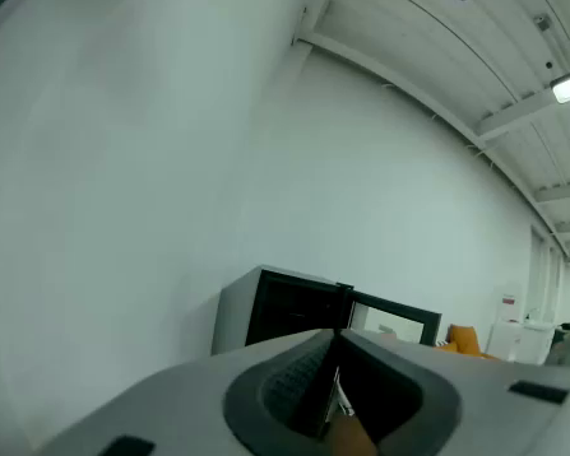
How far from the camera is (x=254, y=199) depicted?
1193 millimetres

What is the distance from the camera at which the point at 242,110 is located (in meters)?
1.038

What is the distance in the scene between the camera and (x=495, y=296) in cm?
135.8

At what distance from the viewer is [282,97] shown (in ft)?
4.247

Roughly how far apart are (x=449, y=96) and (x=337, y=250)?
2.157m

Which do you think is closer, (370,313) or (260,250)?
(370,313)

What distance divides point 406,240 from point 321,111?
1.224 m

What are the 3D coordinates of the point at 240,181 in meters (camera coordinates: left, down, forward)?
(0.271, -0.277, 1.160)

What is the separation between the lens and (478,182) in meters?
1.555

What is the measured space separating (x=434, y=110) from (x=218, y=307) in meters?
2.640

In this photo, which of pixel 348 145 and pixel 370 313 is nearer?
pixel 370 313

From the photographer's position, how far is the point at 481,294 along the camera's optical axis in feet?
4.392

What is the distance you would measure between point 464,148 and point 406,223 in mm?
1559

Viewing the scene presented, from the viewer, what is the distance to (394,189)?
1346mm

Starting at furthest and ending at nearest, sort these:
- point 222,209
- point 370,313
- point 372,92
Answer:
point 372,92
point 222,209
point 370,313

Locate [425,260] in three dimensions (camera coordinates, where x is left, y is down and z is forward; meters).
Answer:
(-1.140, 0.273, 1.297)

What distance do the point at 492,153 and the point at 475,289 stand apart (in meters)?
1.839

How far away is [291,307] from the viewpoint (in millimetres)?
831

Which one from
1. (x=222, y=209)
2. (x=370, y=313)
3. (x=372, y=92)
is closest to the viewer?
(x=370, y=313)

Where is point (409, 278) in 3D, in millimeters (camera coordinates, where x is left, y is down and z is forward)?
(-954, 400, 1255)

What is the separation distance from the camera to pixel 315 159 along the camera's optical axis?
128.9cm

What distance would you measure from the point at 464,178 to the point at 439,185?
21.16 inches
